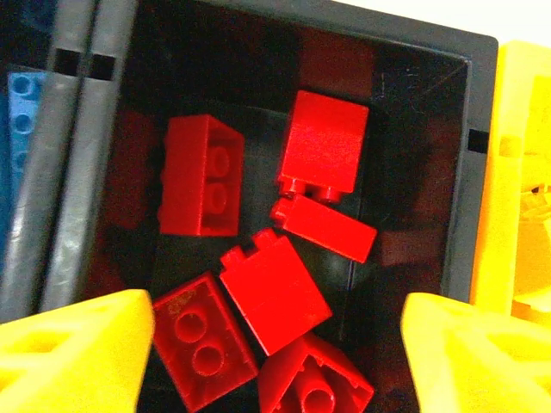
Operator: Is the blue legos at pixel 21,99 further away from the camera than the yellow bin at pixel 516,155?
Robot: yes
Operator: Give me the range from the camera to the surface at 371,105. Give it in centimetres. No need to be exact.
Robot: 15 centimetres
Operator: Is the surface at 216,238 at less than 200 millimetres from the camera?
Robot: yes
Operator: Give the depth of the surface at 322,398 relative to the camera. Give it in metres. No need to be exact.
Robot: 0.13 metres
